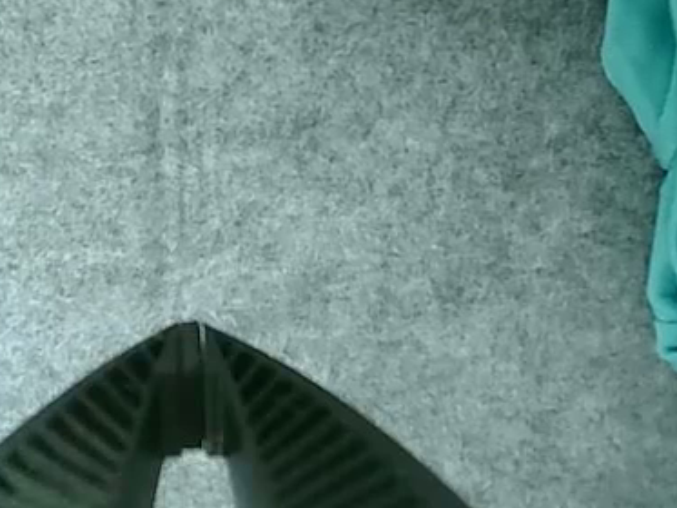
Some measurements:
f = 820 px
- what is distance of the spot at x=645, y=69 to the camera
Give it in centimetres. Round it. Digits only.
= 19
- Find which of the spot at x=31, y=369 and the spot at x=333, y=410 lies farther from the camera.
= spot at x=31, y=369
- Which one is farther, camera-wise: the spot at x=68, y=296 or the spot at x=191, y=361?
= spot at x=68, y=296
